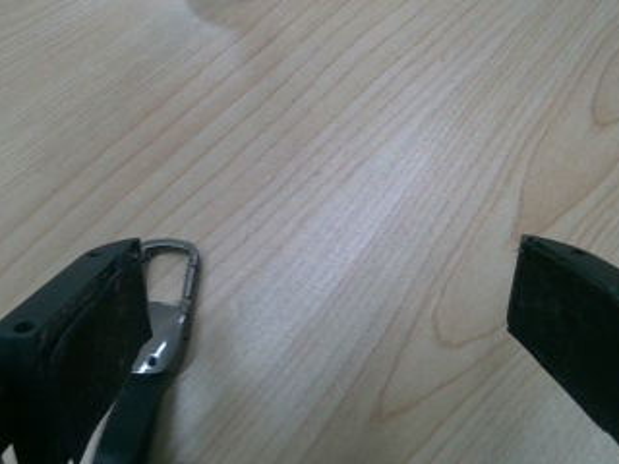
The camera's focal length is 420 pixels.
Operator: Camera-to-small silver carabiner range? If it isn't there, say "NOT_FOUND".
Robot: 12.7 centimetres
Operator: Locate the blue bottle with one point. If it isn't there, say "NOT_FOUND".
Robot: NOT_FOUND
